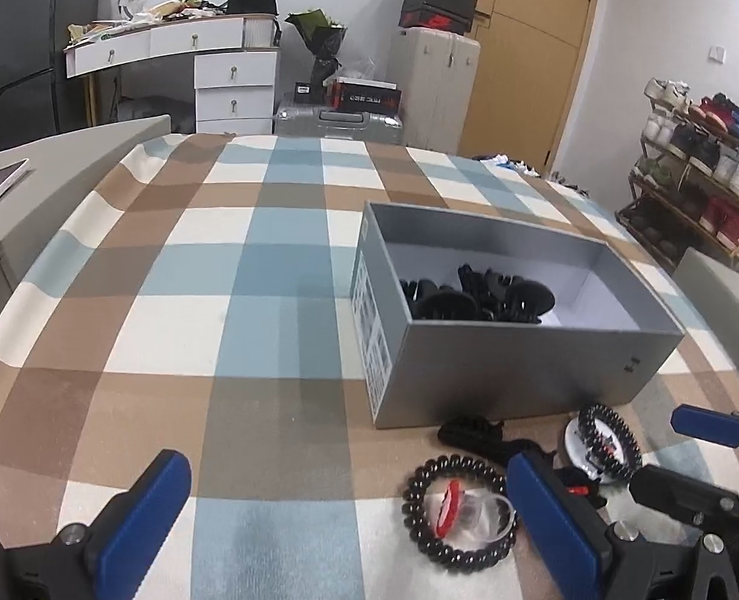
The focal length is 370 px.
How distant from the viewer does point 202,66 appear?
3.889 ft

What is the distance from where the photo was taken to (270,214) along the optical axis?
306 millimetres

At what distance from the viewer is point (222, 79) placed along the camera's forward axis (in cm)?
124.7

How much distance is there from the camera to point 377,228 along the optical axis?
16.8 centimetres

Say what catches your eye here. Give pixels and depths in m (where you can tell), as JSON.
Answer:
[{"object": "dark beaded bracelet", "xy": [460, 517]}, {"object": "shoe rack", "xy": [710, 180]}, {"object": "checked tablecloth", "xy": [252, 312], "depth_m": 0.208}]

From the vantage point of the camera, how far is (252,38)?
3.888 feet

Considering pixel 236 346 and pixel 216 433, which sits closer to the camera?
pixel 216 433

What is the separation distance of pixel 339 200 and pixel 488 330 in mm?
253

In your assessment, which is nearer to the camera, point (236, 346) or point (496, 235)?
point (236, 346)

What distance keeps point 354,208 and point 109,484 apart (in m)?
0.29

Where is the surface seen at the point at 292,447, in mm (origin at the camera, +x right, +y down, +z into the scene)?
(-32, 62, 146)

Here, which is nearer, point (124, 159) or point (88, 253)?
point (88, 253)

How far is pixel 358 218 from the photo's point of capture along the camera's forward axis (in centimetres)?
32.0

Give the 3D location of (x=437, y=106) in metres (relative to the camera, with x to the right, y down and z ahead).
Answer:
(0.300, -0.846, 1.435)

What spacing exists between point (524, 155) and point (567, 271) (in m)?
2.29

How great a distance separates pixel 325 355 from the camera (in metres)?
0.19

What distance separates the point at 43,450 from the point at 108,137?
0.40 metres

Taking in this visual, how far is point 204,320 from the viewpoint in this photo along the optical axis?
19.6 cm
